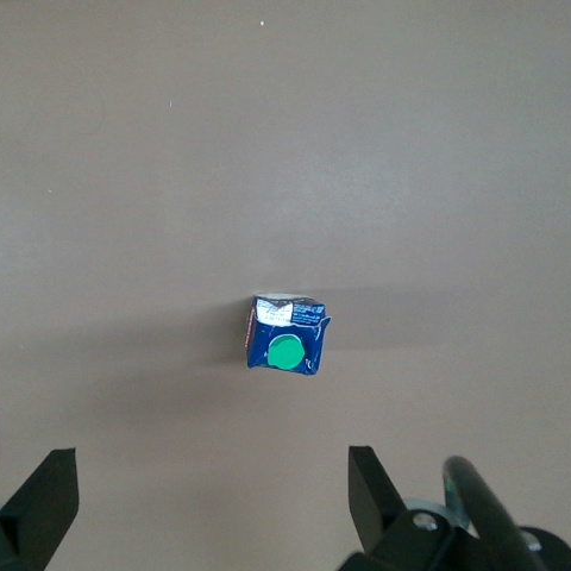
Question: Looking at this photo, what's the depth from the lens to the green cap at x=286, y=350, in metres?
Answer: about 0.426 m

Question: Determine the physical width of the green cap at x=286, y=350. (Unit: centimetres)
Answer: about 3.3 cm

